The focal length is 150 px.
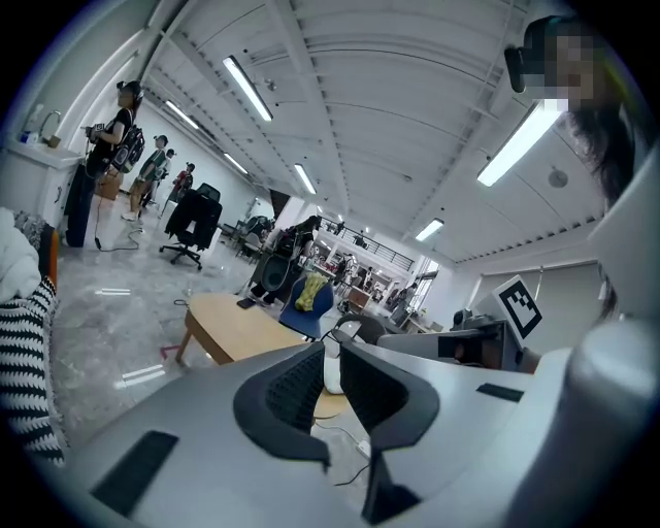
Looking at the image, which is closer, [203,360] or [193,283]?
[203,360]

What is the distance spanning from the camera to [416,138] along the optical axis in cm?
144.9

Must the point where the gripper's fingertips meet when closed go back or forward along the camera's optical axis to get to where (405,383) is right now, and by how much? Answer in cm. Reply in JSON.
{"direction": "back", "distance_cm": 5.5}

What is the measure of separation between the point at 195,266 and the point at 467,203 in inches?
165.99

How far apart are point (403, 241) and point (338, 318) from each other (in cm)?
274.8

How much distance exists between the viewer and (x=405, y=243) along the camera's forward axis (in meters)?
4.100

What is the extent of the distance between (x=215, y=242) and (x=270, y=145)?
2559 mm

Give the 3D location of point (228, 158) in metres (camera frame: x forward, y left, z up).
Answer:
(3.796, 3.124, 3.419)

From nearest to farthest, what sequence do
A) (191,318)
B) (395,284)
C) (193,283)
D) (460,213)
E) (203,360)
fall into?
(191,318) → (203,360) → (193,283) → (460,213) → (395,284)

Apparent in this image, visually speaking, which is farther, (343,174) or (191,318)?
(343,174)

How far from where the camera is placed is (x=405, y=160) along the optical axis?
1873 mm

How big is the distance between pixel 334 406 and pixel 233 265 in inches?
124.28

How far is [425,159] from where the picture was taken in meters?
1.660

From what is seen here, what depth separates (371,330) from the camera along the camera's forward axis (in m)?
1.576

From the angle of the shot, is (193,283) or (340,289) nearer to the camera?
(193,283)

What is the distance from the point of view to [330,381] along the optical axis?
614mm

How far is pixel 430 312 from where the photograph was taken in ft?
12.859

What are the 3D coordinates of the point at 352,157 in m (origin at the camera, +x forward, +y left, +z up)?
(2.386, -0.421, 1.933)

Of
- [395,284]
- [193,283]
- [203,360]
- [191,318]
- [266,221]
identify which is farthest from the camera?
[395,284]

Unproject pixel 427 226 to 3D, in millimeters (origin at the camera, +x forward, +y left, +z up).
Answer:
(2611, -1881, 774)

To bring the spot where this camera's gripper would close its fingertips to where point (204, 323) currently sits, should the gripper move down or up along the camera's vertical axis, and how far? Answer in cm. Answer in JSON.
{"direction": "down", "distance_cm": 20.6}

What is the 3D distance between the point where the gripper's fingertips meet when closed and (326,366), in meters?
0.756

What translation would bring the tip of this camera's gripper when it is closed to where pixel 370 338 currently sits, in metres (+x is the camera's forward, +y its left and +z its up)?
(1.415, -0.440, -0.704)

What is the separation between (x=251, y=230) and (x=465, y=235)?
496.8cm

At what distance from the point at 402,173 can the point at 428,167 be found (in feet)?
1.533

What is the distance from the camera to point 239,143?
3327 millimetres

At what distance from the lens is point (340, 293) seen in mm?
4526
